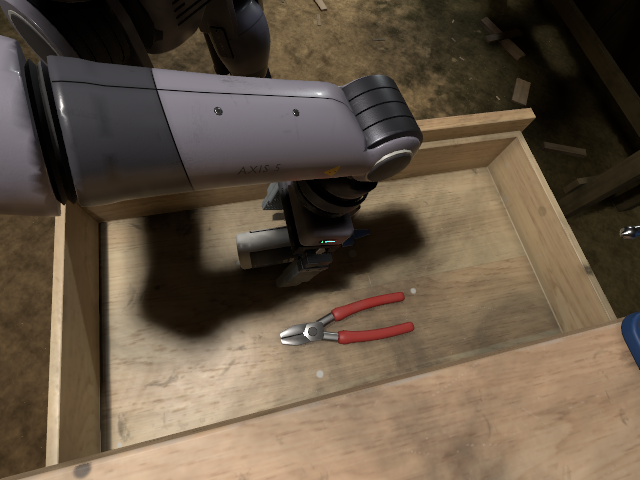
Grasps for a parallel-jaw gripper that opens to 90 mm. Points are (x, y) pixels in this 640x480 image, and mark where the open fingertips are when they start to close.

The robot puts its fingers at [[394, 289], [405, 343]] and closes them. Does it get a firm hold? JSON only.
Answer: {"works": false, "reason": "off_balance"}

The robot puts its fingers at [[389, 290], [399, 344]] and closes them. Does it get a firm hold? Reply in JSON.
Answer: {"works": false, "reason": "off_balance"}

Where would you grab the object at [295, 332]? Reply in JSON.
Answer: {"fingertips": [[340, 298], [352, 353]]}

